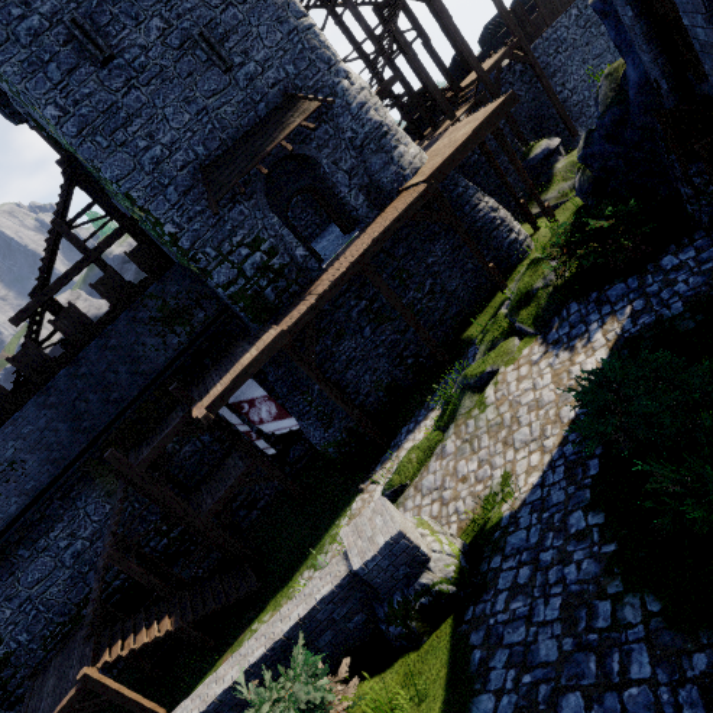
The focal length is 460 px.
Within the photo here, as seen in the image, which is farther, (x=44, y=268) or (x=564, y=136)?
(x=564, y=136)

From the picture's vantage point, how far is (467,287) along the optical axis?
66.7 ft

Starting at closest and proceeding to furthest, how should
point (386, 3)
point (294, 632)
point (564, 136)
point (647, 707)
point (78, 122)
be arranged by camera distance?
point (647, 707), point (294, 632), point (78, 122), point (386, 3), point (564, 136)

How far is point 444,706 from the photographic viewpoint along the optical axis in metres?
5.68

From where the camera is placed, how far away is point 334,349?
61.5 feet

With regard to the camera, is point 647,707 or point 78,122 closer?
point 647,707

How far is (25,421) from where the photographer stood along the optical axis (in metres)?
16.8

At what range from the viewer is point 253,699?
6059 millimetres

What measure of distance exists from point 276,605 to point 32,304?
14481 millimetres

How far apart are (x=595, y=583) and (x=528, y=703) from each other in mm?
1654

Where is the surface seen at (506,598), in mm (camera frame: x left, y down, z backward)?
(-2152, 3465, -6731)

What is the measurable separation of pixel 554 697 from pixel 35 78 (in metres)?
20.0

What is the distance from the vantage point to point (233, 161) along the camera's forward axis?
1677 cm

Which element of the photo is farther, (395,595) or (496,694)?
(395,595)

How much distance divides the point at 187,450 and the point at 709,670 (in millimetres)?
18900

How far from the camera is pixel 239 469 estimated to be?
1794 cm

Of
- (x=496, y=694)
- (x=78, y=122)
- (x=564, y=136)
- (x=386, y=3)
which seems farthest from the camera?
(x=564, y=136)

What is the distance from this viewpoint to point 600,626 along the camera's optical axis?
5.24m

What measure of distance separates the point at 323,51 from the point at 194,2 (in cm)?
478

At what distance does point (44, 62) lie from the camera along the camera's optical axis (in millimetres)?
14541

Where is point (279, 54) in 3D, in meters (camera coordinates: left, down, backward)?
(2.88, -11.32, -17.19)

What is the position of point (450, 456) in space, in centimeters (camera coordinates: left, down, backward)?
(-233, 248, -1161)

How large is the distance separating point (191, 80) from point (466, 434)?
15256mm
